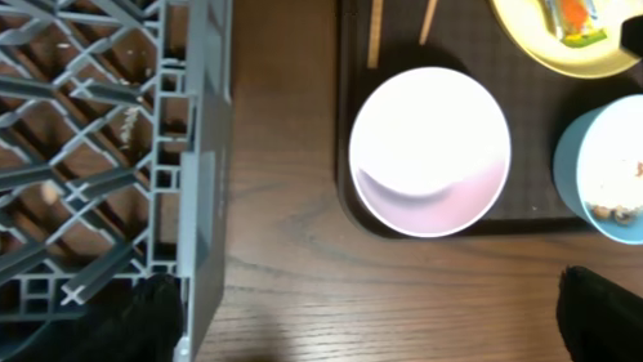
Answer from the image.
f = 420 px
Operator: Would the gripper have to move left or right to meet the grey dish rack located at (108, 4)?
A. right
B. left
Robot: B
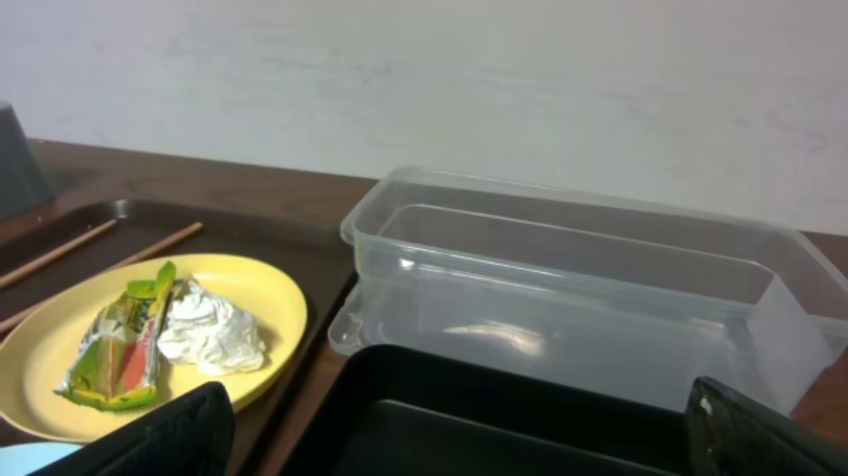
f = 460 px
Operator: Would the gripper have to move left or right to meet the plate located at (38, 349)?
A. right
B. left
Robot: B
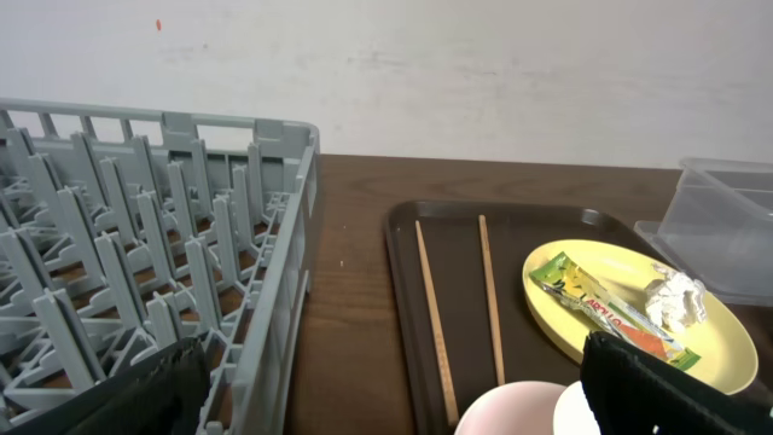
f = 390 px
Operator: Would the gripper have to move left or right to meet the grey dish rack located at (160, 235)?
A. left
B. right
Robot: A
